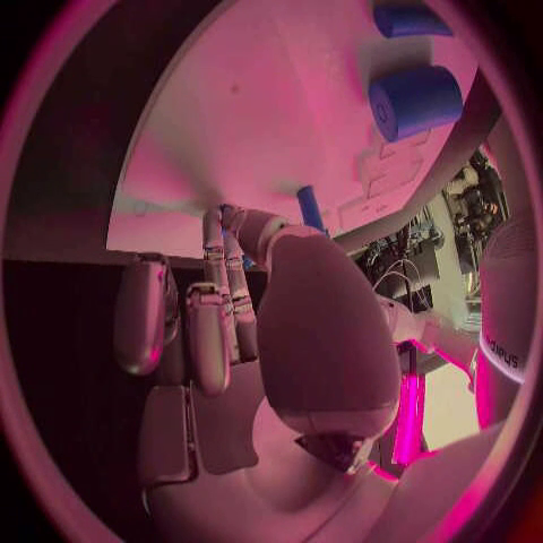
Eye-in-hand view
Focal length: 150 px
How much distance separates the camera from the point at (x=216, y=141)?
3.0 inches
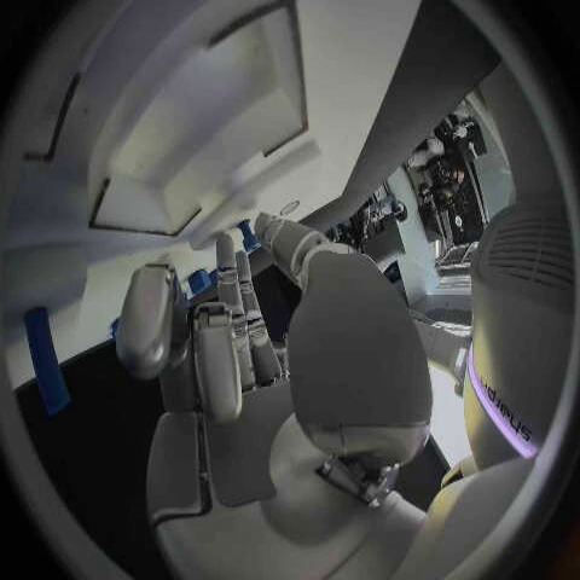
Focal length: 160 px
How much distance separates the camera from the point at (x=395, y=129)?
4.1 inches
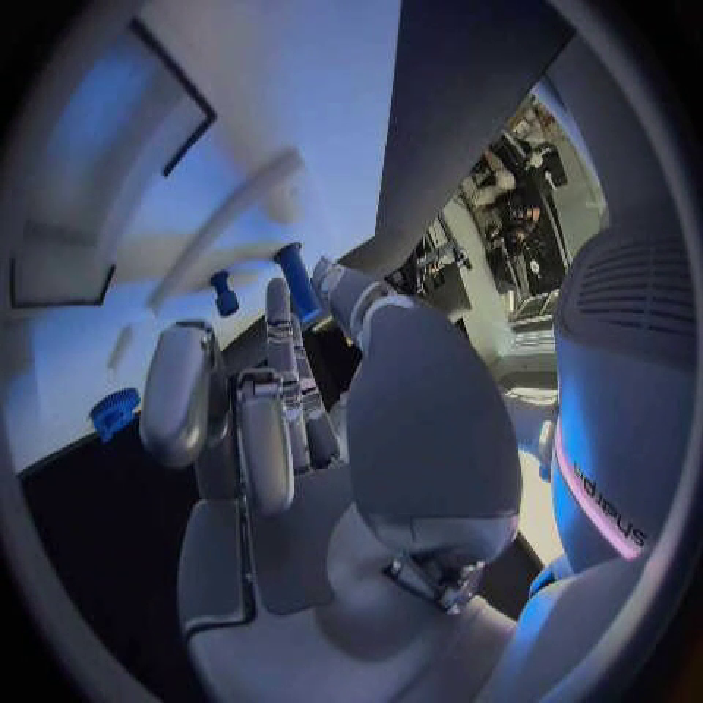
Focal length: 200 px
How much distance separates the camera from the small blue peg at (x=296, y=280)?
4.8 inches
